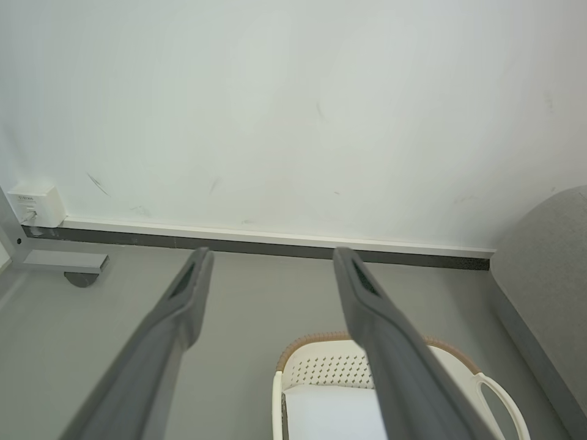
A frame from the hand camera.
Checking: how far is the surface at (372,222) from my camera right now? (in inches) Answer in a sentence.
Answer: In camera coordinates, the surface at (372,222) has a depth of 29.2 inches.
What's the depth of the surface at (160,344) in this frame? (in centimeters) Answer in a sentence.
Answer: The surface at (160,344) is at a depth of 6.7 centimeters.
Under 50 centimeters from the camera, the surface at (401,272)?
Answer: no
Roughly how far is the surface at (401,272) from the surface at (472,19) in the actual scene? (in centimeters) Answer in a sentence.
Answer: The distance of the surface at (401,272) from the surface at (472,19) is about 54.7 centimeters.
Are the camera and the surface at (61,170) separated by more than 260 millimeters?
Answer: yes
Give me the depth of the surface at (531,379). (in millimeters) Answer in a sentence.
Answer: The distance between the lens and the surface at (531,379) is 594 millimeters.
